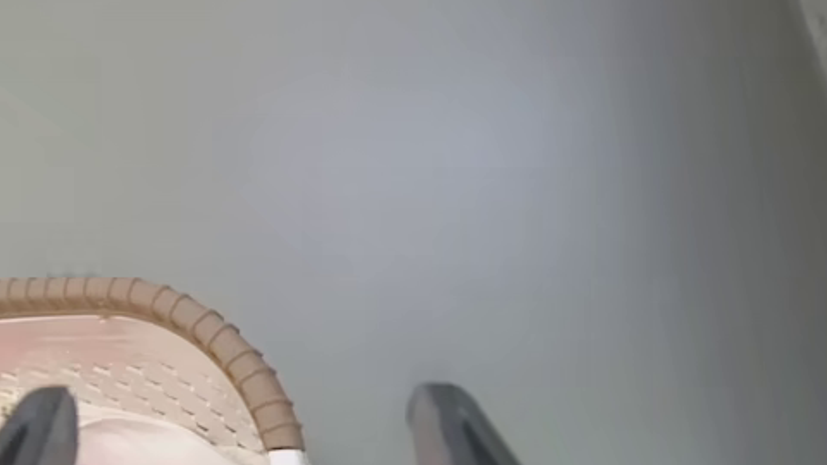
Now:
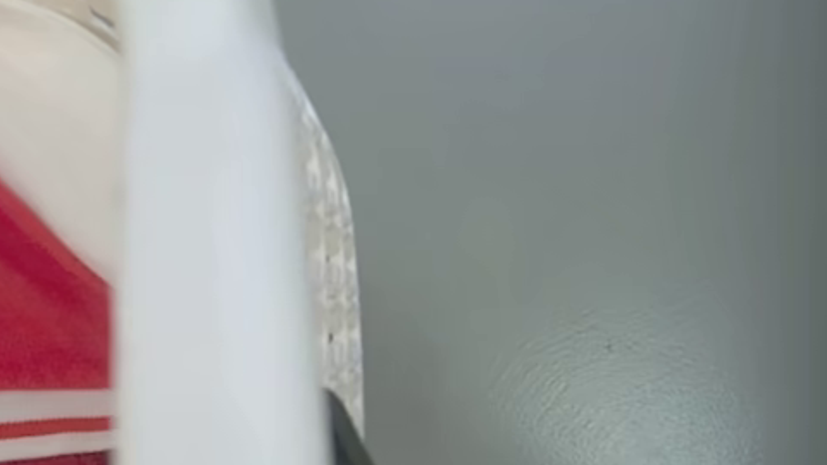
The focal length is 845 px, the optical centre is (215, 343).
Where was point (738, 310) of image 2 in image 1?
[627, 402]
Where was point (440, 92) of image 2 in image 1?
[304, 284]
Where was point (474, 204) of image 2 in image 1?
[360, 370]
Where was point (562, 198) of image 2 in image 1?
[436, 346]
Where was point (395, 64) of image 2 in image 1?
[260, 272]
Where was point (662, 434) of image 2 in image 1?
out of view
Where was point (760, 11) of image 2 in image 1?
[550, 151]
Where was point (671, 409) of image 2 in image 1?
out of view
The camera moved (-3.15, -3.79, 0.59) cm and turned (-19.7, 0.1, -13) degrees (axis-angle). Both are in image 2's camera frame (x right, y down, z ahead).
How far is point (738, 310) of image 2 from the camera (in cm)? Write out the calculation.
In image 1: (627, 402)
Lens distortion: small
With the camera's turn undone = (627, 402) rotated by (19.7, -0.1, 13) degrees = (641, 203)
Shift in y = 203 - 310 = -107 px
Pixels from centre = 203 - 343 = -140 px
Depth = (focal length * move down - pixels from centre * move ahead) / shift = (845 * (-3.79) - (-140) * 0.59) / (-107) = (-3202.55 - (-82.6)) / (-107) = -3119.95 / (-107) = 29.2 cm
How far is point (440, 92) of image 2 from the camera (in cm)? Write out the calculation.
In image 1: (304, 284)
Lens distortion: small
With the camera's turn undone = (304, 284) rotated by (19.7, -0.1, 13) degrees = (357, -1)
Shift in y = -1 - 92 = -93 px
Pixels from centre = -1 - 343 = -344 px
Depth = (focal length * move down - pixels from centre * move ahead) / shift = (845 * (-3.79) - (-344) * 0.59) / (-93) = (-3202.55 - (-202.96)) / (-93) = -2999.59 / (-93) = 32.3 cm
